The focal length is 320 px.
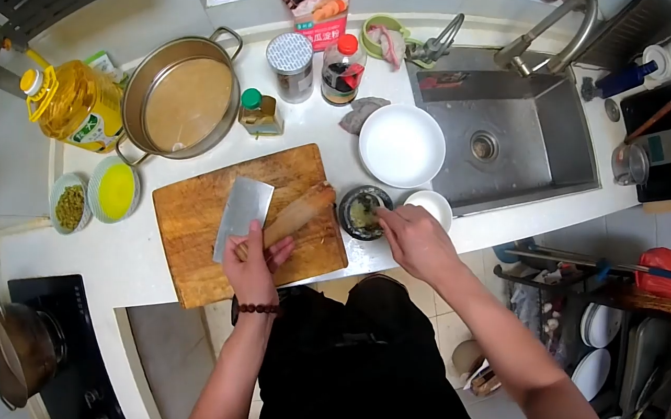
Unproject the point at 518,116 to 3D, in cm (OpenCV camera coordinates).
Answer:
(63.9, -33.3, 96.9)

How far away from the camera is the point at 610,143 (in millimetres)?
740

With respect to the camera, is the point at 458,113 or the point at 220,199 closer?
the point at 220,199

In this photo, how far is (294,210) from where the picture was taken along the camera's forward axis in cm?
46.4

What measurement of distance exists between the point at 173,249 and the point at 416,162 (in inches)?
22.04

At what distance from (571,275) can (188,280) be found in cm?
145.8

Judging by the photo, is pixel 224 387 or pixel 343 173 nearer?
pixel 224 387

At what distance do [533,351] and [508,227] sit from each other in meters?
0.41

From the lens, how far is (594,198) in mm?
732

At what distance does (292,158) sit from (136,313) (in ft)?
2.13

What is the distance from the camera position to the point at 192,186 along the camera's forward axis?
0.65 m

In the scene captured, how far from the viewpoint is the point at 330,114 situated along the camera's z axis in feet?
2.29

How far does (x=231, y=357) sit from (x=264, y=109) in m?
0.42

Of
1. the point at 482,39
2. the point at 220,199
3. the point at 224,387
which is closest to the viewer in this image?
the point at 224,387

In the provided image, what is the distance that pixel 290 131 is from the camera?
70.7cm

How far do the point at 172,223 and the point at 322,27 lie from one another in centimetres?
53.7

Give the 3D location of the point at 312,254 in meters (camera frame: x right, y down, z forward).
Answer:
(-0.047, 0.092, 0.662)

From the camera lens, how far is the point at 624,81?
631 mm

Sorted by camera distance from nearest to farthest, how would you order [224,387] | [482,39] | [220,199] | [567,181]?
1. [224,387]
2. [220,199]
3. [482,39]
4. [567,181]

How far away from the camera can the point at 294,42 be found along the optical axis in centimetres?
52.9

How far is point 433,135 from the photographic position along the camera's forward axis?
62.6cm

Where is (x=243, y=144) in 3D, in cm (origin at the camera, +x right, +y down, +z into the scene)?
(-20.9, -14.6, 69.8)

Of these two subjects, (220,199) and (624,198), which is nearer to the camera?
(220,199)
